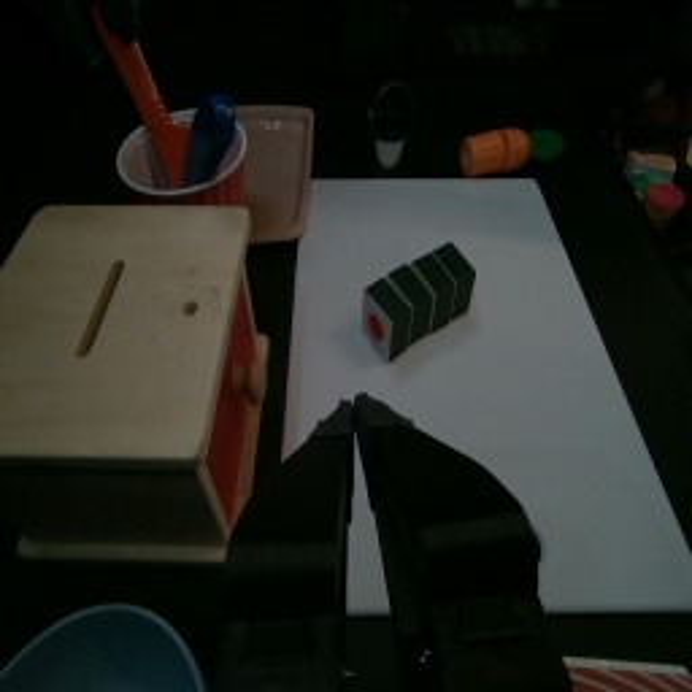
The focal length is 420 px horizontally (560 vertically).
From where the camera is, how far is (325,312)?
0.29m

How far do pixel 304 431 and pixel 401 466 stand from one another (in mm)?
156

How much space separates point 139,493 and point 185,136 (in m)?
0.18

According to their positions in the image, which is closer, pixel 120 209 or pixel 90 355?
pixel 90 355

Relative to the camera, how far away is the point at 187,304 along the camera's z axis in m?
0.19

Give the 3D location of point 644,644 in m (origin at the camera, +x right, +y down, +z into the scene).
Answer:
(0.133, 0.100, 0.186)

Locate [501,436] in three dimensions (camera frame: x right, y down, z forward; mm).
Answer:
(88, 38, 239)

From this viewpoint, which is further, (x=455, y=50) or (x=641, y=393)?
(x=455, y=50)

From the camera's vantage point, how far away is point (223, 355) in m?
0.18

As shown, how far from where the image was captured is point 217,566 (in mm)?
205

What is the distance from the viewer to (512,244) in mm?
324

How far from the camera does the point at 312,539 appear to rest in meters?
0.07

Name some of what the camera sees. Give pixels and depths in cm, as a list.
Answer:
- pale wooden box [122, 339]: 17.7 cm

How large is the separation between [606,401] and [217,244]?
235 millimetres

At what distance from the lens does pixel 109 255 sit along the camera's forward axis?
0.671 ft

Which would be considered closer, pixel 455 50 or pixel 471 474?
pixel 471 474

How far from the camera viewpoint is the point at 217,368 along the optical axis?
170 mm

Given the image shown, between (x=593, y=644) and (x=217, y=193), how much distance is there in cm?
25.4
